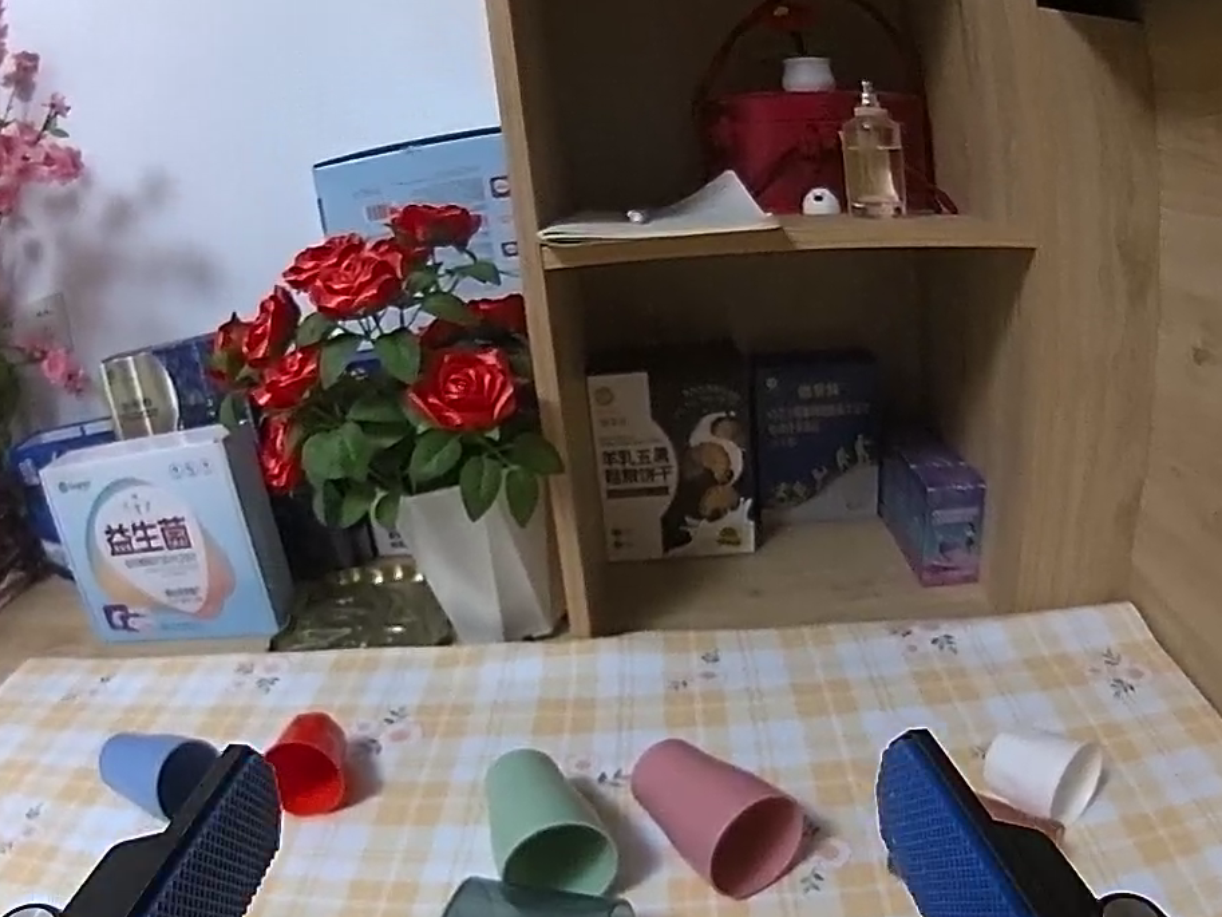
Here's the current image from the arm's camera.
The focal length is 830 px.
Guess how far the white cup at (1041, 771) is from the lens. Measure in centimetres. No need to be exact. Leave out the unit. 45
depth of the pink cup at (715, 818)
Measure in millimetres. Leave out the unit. 454
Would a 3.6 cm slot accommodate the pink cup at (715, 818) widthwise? No.
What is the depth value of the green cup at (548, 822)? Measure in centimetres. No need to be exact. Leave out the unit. 46
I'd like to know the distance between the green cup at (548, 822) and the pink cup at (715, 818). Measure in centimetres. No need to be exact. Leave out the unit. 10
